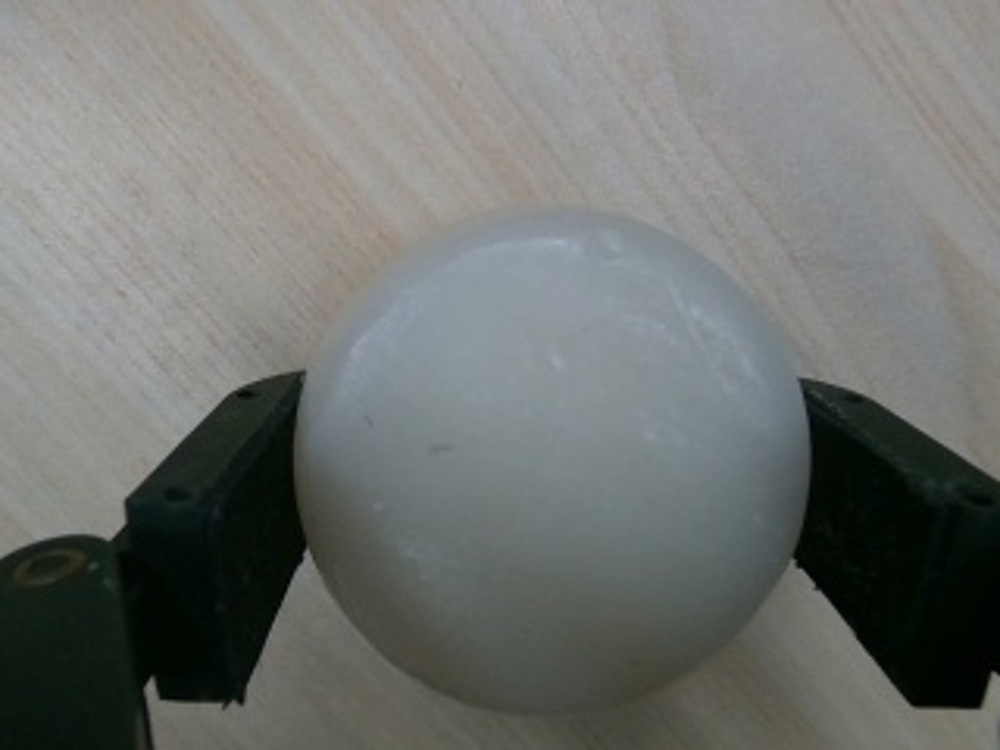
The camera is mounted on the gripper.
> For my lab report, what is the width of the white ball, in cm? No need to be exact.
approx. 6cm
> Tell me the distance from the viewpoint to the white ball. Use cm. No need to be exact.
approx. 7cm
